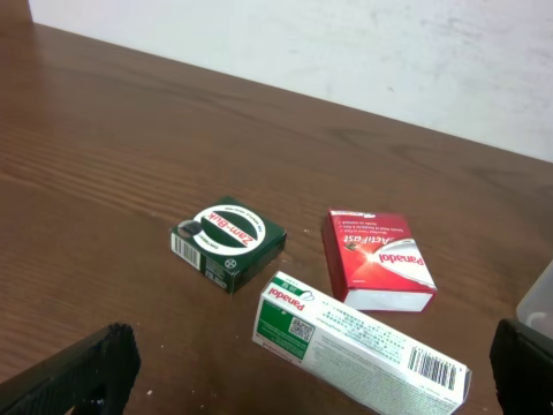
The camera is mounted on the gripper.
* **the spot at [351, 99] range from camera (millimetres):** 573
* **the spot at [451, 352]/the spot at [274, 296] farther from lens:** spot at [451, 352]
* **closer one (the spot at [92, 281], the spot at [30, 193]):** spot at [92, 281]
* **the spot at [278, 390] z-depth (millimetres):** 227
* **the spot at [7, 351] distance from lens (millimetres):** 227
